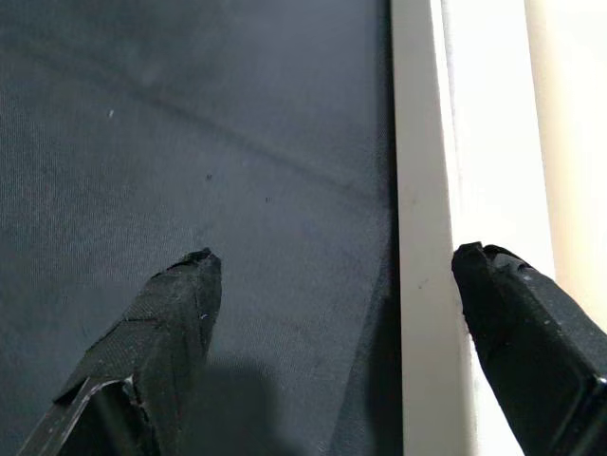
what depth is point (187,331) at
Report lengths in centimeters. 8.0
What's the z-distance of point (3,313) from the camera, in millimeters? 128
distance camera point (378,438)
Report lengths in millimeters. 154
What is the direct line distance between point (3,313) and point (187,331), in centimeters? 9.1
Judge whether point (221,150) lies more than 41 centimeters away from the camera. No.
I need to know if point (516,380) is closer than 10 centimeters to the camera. Yes.
